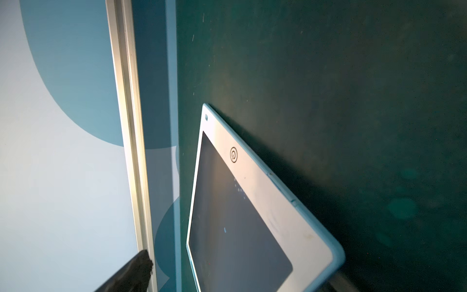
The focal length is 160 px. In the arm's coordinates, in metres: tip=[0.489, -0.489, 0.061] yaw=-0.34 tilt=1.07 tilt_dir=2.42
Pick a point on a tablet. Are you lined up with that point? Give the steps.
Tablet: at (260, 244)
Going straight down, the gripper lands at: (266, 236)
Error right in the picture ≈ -0.006 m
Error up in the picture ≈ -0.010 m
Picture right, in the arm's axes = (cos(yaw), sin(yaw)) = (cos(-0.34), sin(-0.34)) = (0.943, -0.333)
Picture up, in the arm's axes = (-sin(yaw), cos(yaw)) = (0.333, 0.943)
Move = error right × picture right + error up × picture up = -0.006 × (0.943, -0.333) + (-0.010) × (0.333, 0.943) = (-0.009, -0.007) m
Goal = tip + move = (0.489, -0.489) + (-0.009, -0.007) = (0.480, -0.496) m
Length of the move = √((-0.009)² + (-0.007)²) = 0.011 m
Lined up (within 0.02 m)? 0.011 < 0.02, so yes
